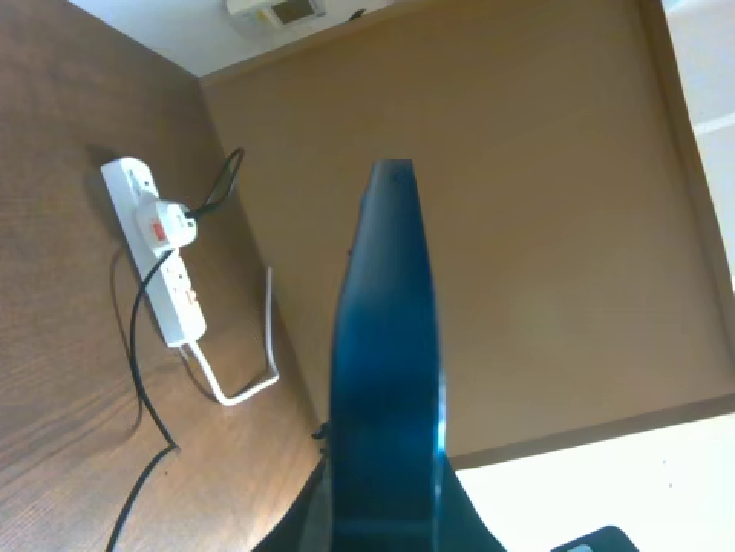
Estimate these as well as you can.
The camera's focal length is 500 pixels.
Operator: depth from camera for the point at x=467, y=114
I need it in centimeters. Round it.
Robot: 85
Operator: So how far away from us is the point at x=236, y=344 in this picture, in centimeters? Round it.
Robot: 72
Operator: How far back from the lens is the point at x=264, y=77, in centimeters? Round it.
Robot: 90
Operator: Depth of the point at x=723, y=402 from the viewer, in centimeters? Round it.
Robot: 83
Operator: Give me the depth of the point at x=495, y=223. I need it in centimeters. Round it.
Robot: 86
